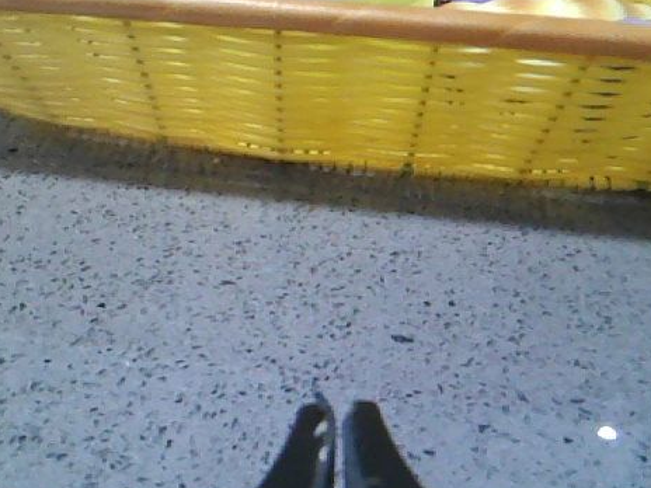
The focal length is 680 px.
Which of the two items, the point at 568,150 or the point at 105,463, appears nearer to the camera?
the point at 105,463

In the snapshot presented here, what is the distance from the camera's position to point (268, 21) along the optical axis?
194mm

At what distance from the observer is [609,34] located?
186mm

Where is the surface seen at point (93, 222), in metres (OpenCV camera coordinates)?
(-0.076, -0.007, 0.229)

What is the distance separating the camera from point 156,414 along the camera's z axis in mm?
167

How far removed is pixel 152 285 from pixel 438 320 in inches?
3.36

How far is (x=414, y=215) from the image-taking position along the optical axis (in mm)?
244

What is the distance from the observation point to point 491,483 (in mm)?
157

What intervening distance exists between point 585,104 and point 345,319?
97 mm

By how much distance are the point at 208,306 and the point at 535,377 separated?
9.4 centimetres

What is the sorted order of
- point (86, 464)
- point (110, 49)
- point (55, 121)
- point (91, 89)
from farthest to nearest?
point (55, 121) → point (91, 89) → point (110, 49) → point (86, 464)

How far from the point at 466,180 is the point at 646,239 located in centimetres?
6.6

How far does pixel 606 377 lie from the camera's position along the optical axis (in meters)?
0.186

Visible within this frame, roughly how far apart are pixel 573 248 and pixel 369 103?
0.085 meters

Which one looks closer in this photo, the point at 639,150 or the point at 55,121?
the point at 639,150

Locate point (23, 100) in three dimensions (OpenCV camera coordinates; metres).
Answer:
(-0.106, -0.050, 0.247)

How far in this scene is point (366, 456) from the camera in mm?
92

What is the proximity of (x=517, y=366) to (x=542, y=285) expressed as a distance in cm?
3.9

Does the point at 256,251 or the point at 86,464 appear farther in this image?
the point at 256,251

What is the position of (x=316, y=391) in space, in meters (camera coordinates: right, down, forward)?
(-0.002, 0.038, 0.176)

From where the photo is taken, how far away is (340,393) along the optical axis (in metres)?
0.176

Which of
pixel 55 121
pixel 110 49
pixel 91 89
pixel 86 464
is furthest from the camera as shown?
pixel 55 121

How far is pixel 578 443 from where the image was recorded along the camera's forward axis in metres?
0.168
